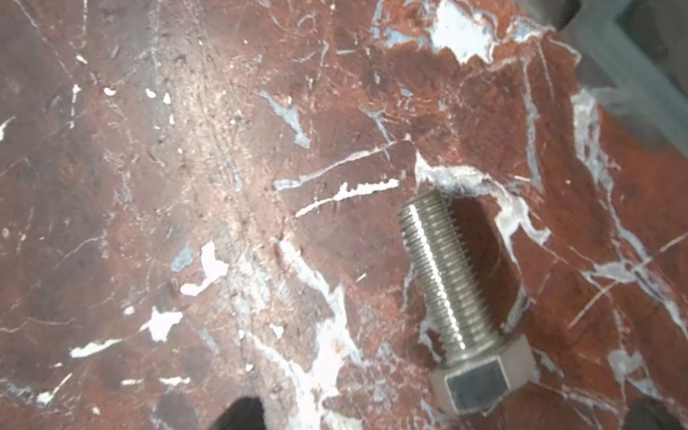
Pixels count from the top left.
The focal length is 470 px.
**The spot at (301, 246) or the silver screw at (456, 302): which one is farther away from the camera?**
the spot at (301, 246)

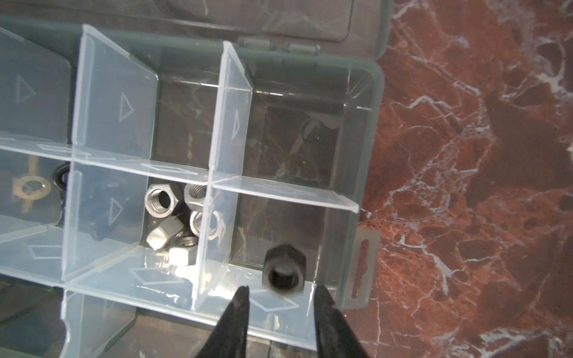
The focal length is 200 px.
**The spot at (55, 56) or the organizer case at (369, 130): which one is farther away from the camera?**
the spot at (55, 56)

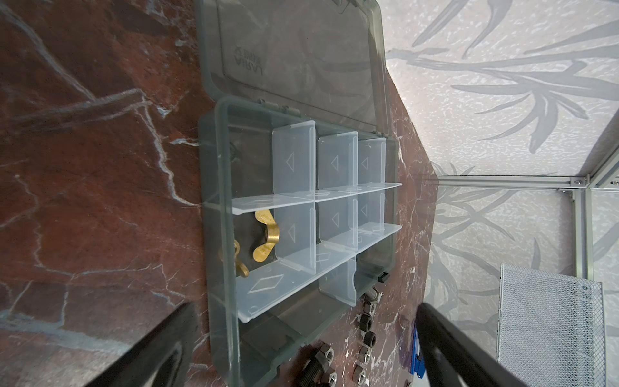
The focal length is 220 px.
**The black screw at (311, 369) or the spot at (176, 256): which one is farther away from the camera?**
the black screw at (311, 369)

